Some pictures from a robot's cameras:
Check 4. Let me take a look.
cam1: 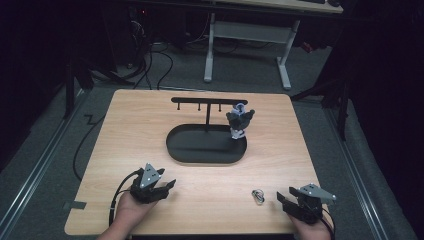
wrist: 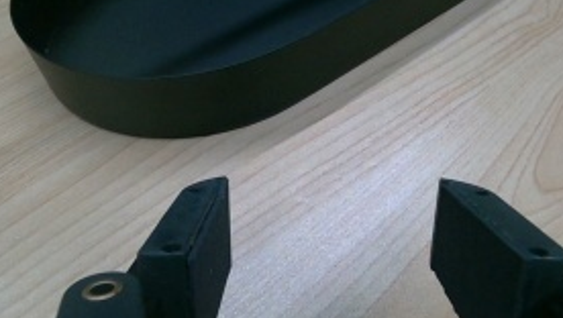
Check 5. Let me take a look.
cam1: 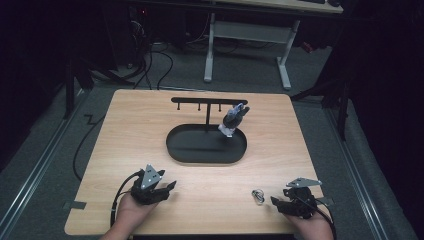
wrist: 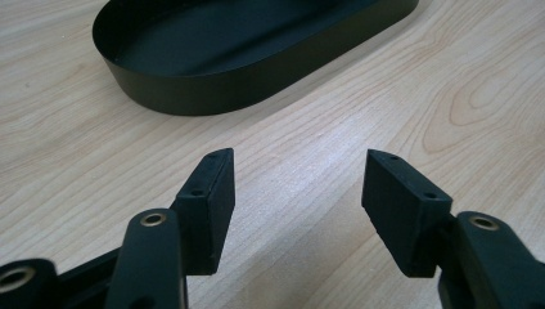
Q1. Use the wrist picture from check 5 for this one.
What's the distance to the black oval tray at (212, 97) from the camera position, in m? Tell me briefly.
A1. 0.168 metres or so.

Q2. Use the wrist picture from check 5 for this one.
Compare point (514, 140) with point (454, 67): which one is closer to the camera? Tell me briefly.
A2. Point (514, 140), by the look of it.

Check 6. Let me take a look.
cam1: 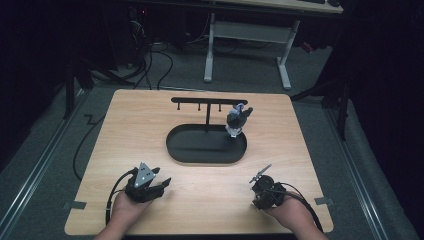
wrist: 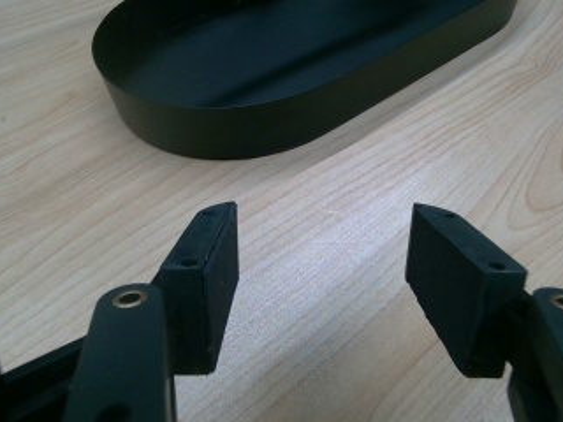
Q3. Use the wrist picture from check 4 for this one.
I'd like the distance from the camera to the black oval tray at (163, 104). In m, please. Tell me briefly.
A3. Looks like 0.168 metres.

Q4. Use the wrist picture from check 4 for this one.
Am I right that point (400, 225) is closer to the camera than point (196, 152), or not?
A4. yes

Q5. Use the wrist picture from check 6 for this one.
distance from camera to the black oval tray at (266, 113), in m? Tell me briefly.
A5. It's about 0.170 metres away.

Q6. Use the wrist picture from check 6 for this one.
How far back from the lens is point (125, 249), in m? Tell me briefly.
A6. I'd say 0.160 metres.

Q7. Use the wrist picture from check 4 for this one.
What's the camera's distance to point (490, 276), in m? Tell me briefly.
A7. About 0.076 metres from the camera.

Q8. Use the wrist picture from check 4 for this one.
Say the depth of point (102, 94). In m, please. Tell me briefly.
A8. Estimated at 0.169 metres.

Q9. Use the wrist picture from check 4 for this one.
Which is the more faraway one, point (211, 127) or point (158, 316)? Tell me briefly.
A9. Probably point (211, 127).

